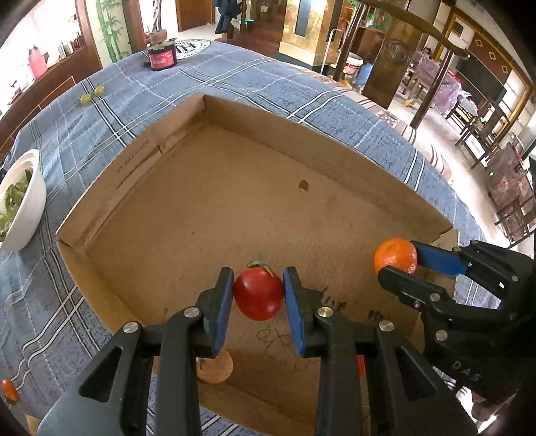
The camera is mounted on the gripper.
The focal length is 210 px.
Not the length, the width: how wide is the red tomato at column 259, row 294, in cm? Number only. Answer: 3.2
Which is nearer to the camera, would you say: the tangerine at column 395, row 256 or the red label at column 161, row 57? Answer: tangerine
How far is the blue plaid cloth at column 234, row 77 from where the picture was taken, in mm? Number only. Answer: 272
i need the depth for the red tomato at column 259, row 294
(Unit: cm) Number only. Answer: 10.8
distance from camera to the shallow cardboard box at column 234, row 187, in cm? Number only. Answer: 17.7
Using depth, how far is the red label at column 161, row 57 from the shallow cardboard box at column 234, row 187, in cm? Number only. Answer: 35.3
